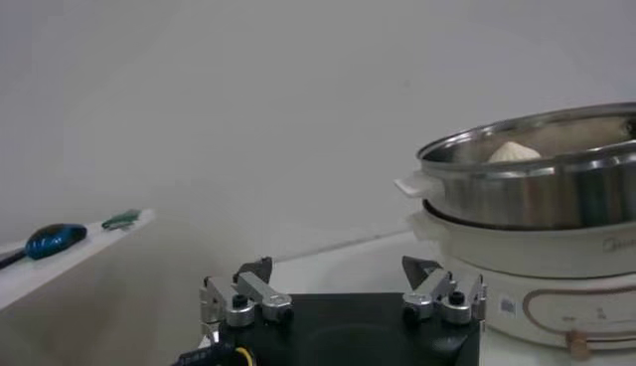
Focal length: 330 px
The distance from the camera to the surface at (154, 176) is 27 inches.
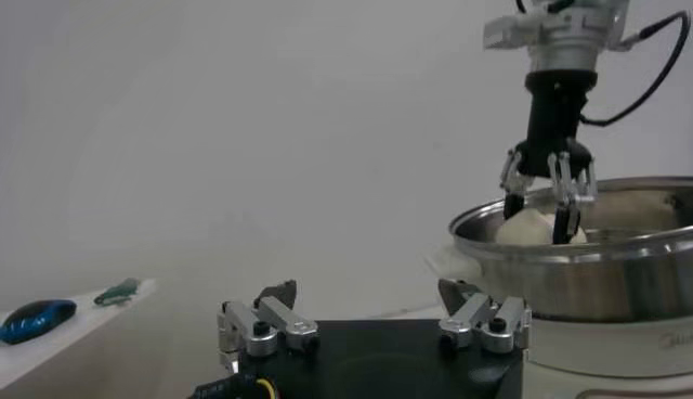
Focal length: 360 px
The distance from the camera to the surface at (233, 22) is 25 inches.
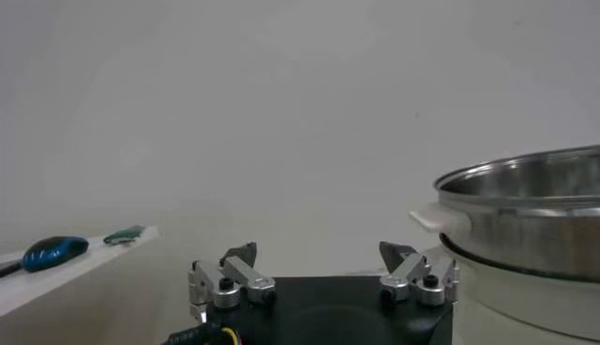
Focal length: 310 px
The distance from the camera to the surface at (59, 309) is 28 inches.
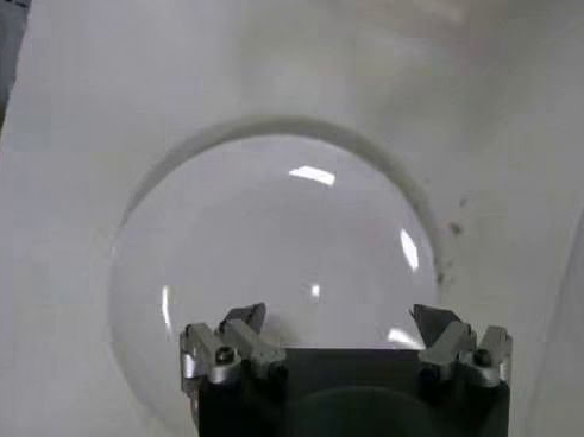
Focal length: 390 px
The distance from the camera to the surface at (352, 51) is 15 inches.
